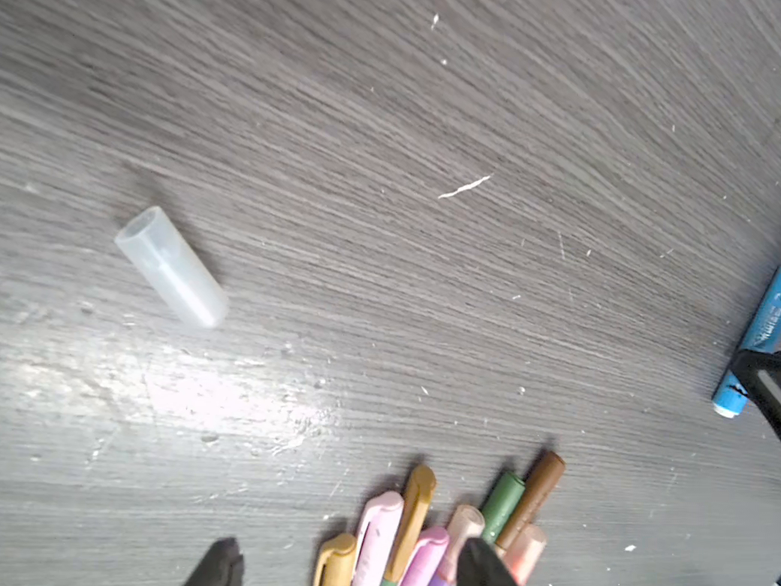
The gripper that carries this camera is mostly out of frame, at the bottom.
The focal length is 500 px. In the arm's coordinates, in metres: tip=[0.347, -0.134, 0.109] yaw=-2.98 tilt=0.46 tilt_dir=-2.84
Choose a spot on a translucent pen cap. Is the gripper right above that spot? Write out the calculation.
Translucent pen cap: pixel (154, 245)
Spot straight below the gripper: (220, 339)
Offset right in the image ≈ -0.018 m
Offset up in the image ≈ 0.037 m
Image right, in the arm's axes = (cos(yaw), sin(yaw)) = (cos(-2.98), sin(-2.98)) = (-0.987, -0.161)
Image up, in the arm's axes = (-sin(yaw), cos(yaw)) = (0.161, -0.987)
Move = offset right × image right + offset up × image up = -0.018 × (-0.987, -0.161) + 0.037 × (0.161, -0.987) = (0.024, -0.034) m
Target = tip + move = (0.347, -0.134) + (0.024, -0.034) = (0.371, -0.168) m
Length of the move = √(0.024² + (-0.034)²) = 0.042 m
Lined up (within 0.02 m)? 0.042 ≥ 0.02, so no
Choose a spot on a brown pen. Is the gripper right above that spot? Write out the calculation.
Brown pen: pixel (339, 552)
Spot straight below the gripper: (220, 339)
Offset right in the image ≈ 0.041 m
Offset up in the image ≈ -0.107 m
Image right, in the arm's axes = (cos(yaw), sin(yaw)) = (cos(-2.98), sin(-2.98)) = (-0.987, -0.161)
Image up, in the arm's axes = (-sin(yaw), cos(yaw)) = (0.161, -0.987)
Move = offset right × image right + offset up × image up = 0.041 × (-0.987, -0.161) + (-0.107) × (0.161, -0.987) = (-0.058, 0.099) m
Target = tip + move = (0.347, -0.134) + (-0.058, 0.099) = (0.289, -0.035) m
Length of the move = √((-0.058)² + 0.099²) = 0.115 m
Lined up (within 0.02 m)? 0.115 ≥ 0.02, so no
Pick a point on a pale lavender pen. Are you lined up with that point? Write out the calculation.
Pale lavender pen: pixel (434, 536)
Spot straight below the gripper: (220, 339)
Offset right in the image ≈ 0.094 m
Offset up in the image ≈ -0.125 m
Image right, in the arm's axes = (cos(yaw), sin(yaw)) = (cos(-2.98), sin(-2.98)) = (-0.987, -0.161)
Image up, in the arm's axes = (-sin(yaw), cos(yaw)) = (0.161, -0.987)
Move = offset right × image right + offset up × image up = 0.094 × (-0.987, -0.161) + (-0.125) × (0.161, -0.987) = (-0.113, 0.108) m
Target = tip + move = (0.347, -0.134) + (-0.113, 0.108) = (0.234, -0.026) m
Length of the move = √((-0.113)² + 0.108²) = 0.156 m
Lined up (within 0.02 m)? 0.156 ≥ 0.02, so no
